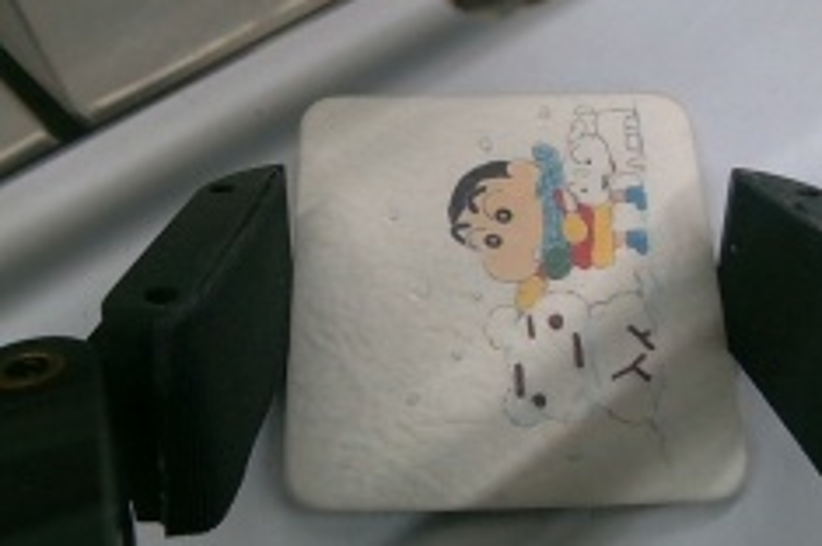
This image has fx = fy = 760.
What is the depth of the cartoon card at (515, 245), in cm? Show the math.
Real size ≈ 5.5 cm
Endpoints: (515, 96), (515, 505)
Size in the image = 505 − 96 = 409 px
Depth = focal length × real size ÷ size in the image = 760 × 5.5 ÷ 409 = 10.2 cm
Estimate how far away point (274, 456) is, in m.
0.10
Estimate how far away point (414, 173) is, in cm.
10.1
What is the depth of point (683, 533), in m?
0.10
